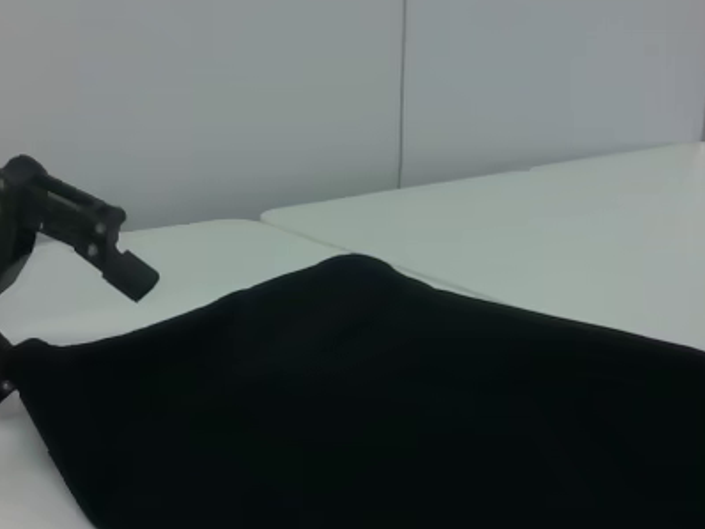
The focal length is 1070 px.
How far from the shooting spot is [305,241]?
2.568 feet

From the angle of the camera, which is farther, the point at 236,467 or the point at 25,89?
the point at 25,89

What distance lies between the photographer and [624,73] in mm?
1107

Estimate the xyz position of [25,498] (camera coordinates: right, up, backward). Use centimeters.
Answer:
(-12.4, -8.8, -40.4)

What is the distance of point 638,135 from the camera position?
3.735ft

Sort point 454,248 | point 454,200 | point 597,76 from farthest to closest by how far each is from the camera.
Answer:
point 597,76 → point 454,200 → point 454,248

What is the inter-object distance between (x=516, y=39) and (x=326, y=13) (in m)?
0.209

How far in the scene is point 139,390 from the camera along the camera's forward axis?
48.3 cm

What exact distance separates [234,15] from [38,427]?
49.9cm

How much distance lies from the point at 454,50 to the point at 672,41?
0.895 feet

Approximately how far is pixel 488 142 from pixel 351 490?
68.3 cm

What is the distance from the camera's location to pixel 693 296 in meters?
0.656

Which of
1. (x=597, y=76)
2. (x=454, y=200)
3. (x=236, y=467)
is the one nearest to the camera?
(x=236, y=467)

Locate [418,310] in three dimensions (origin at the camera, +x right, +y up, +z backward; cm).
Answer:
(3.7, -2.6, -59.6)

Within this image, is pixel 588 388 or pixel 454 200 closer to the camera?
pixel 588 388

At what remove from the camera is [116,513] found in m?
0.381

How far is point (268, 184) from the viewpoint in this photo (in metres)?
0.926

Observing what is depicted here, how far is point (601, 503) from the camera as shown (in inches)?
15.69

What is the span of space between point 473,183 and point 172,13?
1.062ft

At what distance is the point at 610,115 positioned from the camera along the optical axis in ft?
3.649

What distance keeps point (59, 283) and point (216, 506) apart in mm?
327

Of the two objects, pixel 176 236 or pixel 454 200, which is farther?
pixel 454 200

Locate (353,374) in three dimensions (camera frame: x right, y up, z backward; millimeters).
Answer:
(0, -52, -512)
